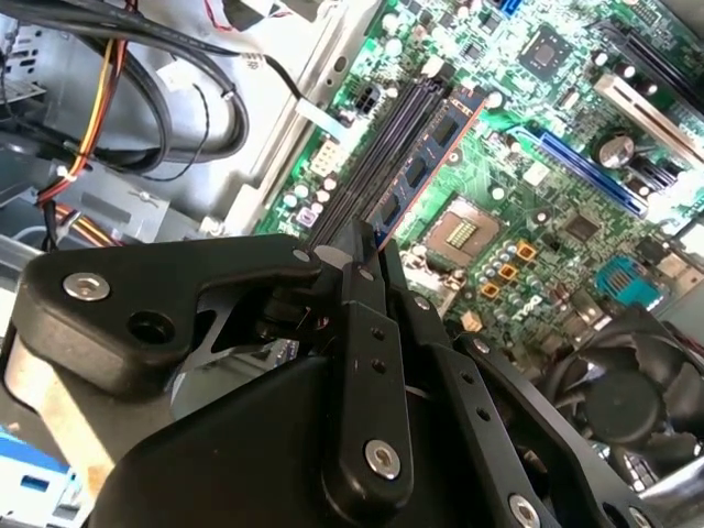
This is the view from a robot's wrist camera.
I'm trying to figure out if pixel <231, 398> or pixel <303, 191> is closer to the camera. Which? pixel <231, 398>
Need depth of pixel <290, 248> from the camera. (in m) 0.111
Judging from the image, how far is pixel <303, 191> from pixel <231, 398> in m? 0.209
Camera distance of pixel <100, 410> in m? 0.063
So how far is pixel <100, 410> from pixel <290, 248> in m? 0.058
What distance separates pixel <320, 221> from pixel <392, 51> in m? 0.108
How far from the camera would you say pixel <320, 221> is in m? 0.281
Find the distance between pixel <608, 340> and the camera. (in m) 0.271
